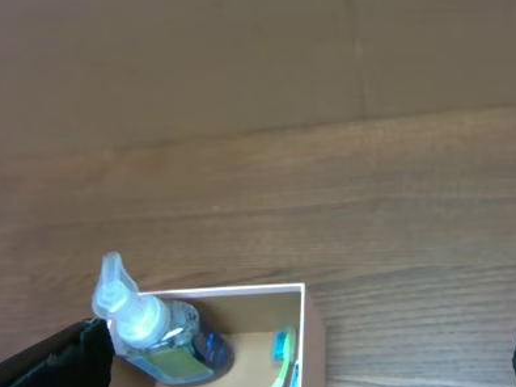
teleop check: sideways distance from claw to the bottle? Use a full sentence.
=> The left/right displacement of the bottle relative to the tool tip is 120 millimeters to the left.
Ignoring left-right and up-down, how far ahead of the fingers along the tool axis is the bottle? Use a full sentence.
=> In the pointing direction, the distance still to close between the jaws and the bottle is 205 millimeters.
